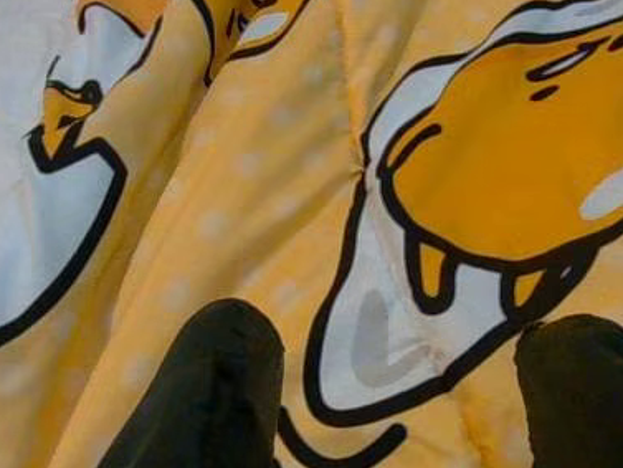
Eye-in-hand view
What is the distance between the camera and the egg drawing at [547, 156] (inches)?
Around 9.7 in.
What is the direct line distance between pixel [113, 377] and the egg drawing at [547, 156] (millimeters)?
Estimated: 175 mm.
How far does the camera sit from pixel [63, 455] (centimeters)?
The depth is 22.7 cm.
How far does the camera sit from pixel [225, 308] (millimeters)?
The depth is 98 mm.
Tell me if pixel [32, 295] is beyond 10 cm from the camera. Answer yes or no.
yes
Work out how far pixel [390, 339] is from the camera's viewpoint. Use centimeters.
About 22.6 cm from the camera.
